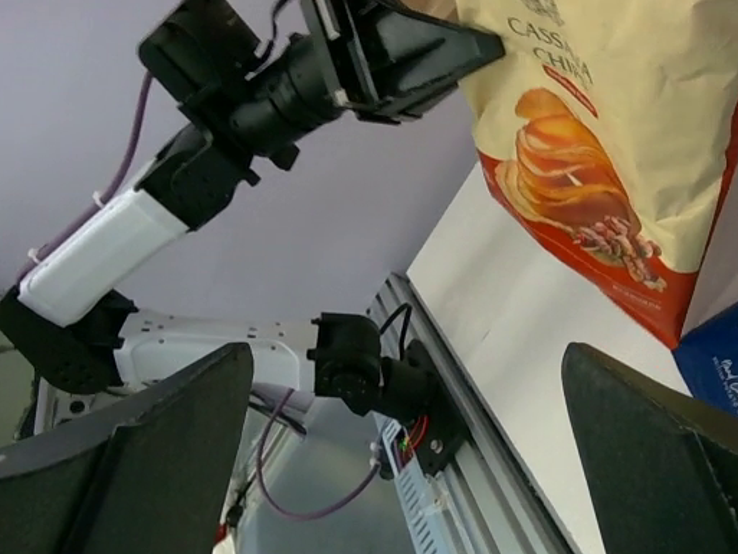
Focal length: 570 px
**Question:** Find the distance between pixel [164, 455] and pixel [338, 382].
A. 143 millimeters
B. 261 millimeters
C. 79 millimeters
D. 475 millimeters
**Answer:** D.

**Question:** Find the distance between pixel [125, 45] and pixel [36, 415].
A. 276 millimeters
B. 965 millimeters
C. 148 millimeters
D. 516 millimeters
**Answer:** D.

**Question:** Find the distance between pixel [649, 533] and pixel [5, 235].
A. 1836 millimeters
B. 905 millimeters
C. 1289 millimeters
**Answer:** B.

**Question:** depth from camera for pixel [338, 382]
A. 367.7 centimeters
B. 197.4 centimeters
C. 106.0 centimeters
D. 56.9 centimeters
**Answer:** D.

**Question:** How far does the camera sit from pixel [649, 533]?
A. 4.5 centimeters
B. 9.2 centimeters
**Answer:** B.

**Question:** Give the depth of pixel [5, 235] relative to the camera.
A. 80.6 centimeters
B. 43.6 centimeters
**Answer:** A.

